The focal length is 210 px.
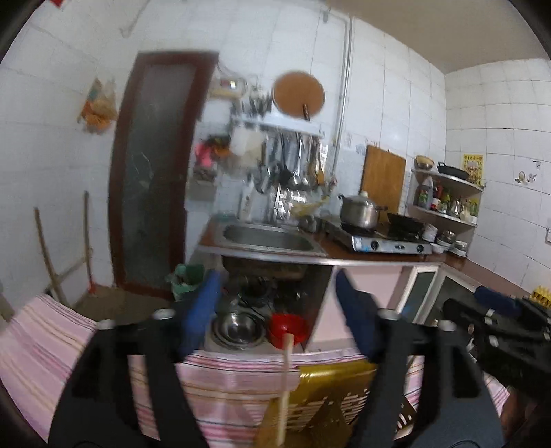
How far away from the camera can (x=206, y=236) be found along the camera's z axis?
0.926m

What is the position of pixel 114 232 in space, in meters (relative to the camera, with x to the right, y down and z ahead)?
(-1.220, 0.094, 1.279)

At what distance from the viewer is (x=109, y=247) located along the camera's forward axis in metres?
1.284

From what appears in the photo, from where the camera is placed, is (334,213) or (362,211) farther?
(334,213)

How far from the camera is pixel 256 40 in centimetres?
112.5

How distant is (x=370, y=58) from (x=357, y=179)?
3.637 ft

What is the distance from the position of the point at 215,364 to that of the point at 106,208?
151.8cm

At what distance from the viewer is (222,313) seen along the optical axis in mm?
1122

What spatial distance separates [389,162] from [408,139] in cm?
35.8

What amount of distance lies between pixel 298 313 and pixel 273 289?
0.217 metres

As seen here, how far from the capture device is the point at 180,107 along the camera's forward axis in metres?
1.179

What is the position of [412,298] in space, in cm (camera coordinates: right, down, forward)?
(93.4, 53.4, 115.8)

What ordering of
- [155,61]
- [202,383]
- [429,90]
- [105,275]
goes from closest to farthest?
[202,383] → [155,61] → [105,275] → [429,90]

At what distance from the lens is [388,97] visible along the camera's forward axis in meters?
1.400

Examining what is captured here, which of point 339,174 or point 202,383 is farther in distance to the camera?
point 339,174

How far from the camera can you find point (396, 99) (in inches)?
55.87

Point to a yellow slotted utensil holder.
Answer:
(330, 403)

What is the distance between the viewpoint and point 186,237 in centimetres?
137.5
